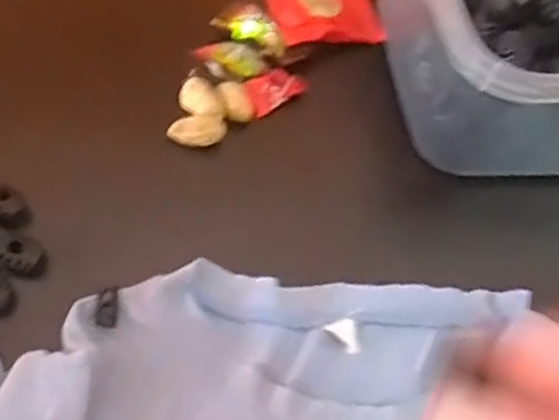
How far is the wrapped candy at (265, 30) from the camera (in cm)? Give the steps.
Opposite edges: (224, 9), (304, 59)
Physical span ≈ 5.1 cm
Apparent span = √((304 - 224)² + (59 - 9)²) = 94 px
Focal length ≈ 700 px
Depth = focal length × physical span / apparent span = 700 × 5.1 / 94 = 38.0 cm
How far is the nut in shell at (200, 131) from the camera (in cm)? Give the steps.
Opposite edges: (166, 131), (227, 131)
Physical span ≈ 3.1 cm
Apparent span = 227 - 166 = 61 px
Depth = focal length × physical span / apparent span = 700 × 3.1 / 61 = 35.6 cm
